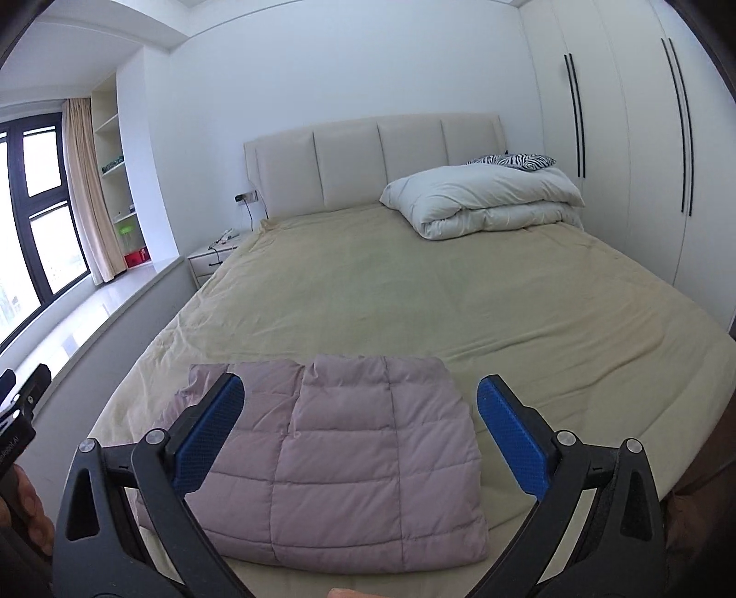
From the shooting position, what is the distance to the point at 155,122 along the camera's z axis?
1.305m

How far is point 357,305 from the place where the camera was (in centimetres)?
70.3

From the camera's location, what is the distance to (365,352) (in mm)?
545

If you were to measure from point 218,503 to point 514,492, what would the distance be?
0.362 metres

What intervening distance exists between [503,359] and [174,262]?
2.002 m

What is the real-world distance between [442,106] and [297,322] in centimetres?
169.0

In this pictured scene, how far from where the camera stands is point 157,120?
4.339 ft

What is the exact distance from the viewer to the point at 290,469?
12.01 inches

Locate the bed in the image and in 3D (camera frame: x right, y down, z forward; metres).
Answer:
(414, 285), at (0.136, -0.031, 0.746)

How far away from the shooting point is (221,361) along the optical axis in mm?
571

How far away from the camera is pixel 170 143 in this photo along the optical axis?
4.915 ft

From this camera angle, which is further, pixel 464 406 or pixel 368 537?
pixel 464 406

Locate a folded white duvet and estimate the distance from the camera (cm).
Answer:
(483,198), 88.8 cm

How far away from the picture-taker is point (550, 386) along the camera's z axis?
14.81 inches

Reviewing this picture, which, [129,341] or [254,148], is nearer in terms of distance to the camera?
[129,341]

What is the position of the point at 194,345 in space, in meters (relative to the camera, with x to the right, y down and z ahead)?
(-0.444, 0.125, 0.641)

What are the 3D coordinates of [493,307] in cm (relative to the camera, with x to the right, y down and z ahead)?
(29.9, 2.3, 60.5)

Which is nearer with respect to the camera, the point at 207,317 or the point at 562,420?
the point at 562,420

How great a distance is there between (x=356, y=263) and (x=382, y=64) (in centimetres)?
147.3

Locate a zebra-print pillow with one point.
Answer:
(515,161)

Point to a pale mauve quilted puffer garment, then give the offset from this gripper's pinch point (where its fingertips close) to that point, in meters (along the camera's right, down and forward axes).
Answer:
(350, 456), offset (-0.018, 0.162, 0.186)
